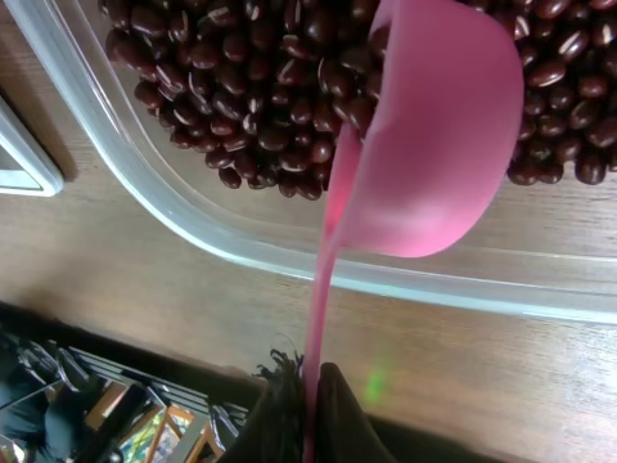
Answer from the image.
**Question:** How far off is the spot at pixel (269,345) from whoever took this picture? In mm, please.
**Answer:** 315 mm

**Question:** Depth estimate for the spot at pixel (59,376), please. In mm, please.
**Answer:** 529 mm

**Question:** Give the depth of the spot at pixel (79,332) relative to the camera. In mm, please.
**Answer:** 499 mm

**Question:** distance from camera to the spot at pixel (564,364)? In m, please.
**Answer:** 0.200 m

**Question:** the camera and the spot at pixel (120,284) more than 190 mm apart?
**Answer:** yes

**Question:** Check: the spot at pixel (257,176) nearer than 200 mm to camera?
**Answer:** yes

